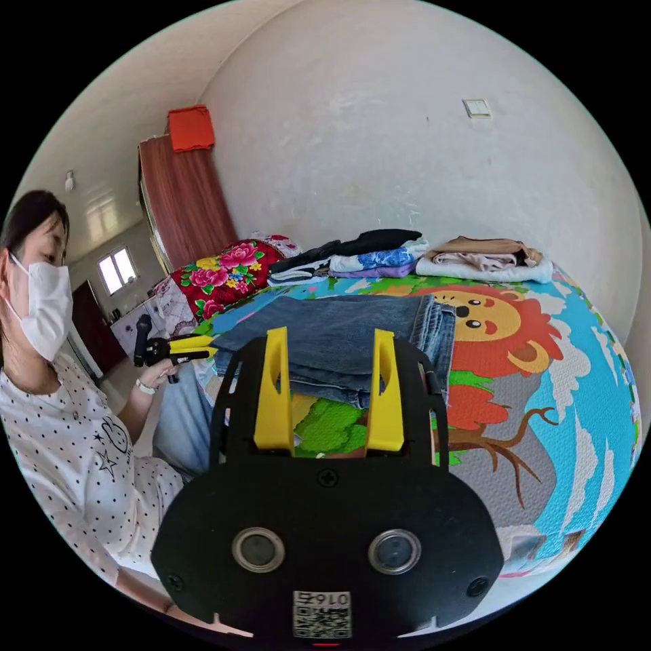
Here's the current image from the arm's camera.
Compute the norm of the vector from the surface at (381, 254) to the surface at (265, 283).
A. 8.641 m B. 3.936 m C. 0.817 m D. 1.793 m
C
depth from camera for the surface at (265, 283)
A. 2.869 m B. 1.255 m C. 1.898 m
B
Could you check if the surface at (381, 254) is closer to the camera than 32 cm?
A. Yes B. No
B
